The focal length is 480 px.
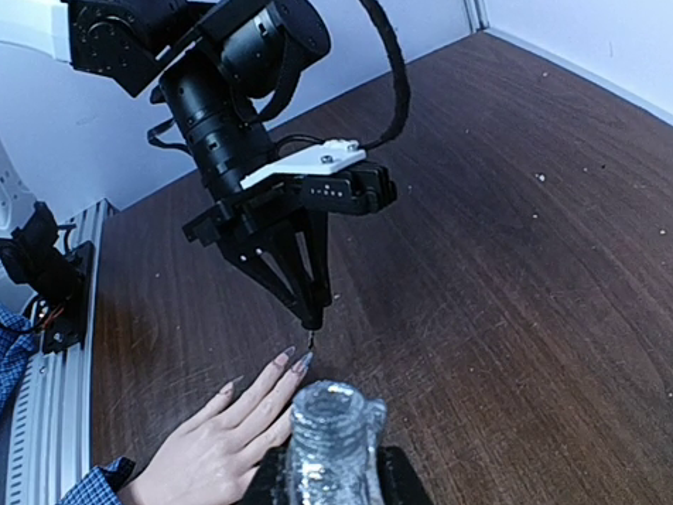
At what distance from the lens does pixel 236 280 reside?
0.507m

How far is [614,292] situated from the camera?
1.132 ft

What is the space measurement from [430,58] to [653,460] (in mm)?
642

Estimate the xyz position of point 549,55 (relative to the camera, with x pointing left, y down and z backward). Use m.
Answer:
(-0.313, -0.281, -0.612)

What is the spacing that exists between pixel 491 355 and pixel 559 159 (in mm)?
240

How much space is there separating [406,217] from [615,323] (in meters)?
0.234

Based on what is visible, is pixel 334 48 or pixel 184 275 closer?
pixel 184 275

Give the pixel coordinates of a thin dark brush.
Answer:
(311, 331)

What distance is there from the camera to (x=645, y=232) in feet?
1.205

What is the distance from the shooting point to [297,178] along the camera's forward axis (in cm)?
28.4

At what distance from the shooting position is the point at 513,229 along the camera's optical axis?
0.427 meters

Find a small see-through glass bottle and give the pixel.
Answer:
[327, 444]

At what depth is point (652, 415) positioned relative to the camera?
0.270 meters

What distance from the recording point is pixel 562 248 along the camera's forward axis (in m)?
0.393

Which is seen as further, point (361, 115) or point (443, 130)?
point (361, 115)

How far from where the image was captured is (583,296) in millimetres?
355

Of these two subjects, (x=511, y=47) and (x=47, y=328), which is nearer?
(x=47, y=328)

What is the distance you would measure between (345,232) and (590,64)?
41.9 cm

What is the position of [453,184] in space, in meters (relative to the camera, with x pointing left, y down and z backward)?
(-0.124, -0.071, -0.494)
